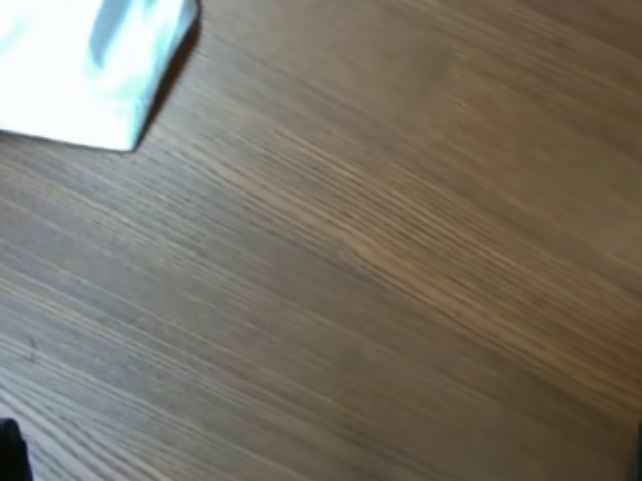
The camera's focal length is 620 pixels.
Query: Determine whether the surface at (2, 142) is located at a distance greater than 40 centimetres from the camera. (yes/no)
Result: No
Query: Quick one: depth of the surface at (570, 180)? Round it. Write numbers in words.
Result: Twenty-six centimetres
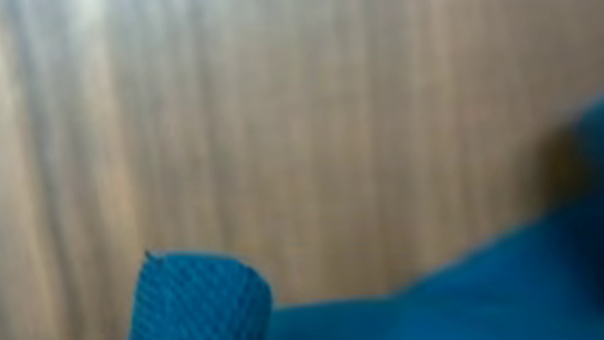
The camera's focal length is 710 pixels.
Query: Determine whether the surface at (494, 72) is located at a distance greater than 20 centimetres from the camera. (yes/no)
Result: No
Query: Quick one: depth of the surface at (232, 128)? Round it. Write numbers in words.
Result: Fourteen centimetres
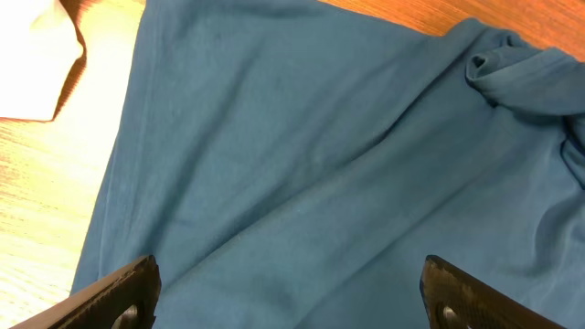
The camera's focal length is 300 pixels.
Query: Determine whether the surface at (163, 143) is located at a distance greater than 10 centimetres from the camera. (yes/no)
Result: Yes
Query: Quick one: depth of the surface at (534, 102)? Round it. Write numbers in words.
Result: Thirty-two centimetres
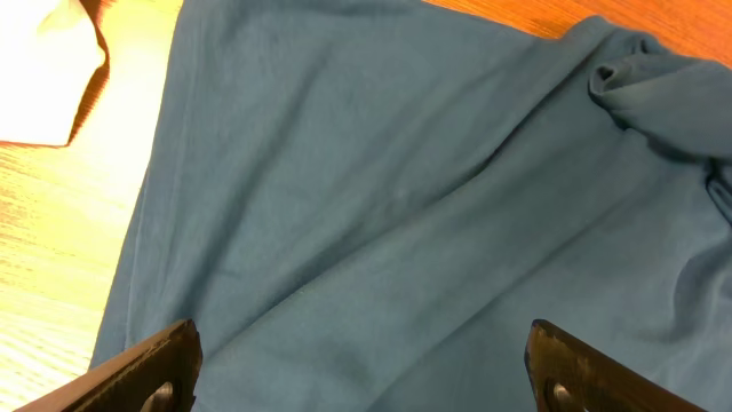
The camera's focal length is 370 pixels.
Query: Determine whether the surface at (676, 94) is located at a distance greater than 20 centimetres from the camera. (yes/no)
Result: Yes
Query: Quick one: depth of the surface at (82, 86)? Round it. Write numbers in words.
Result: Twenty-four centimetres
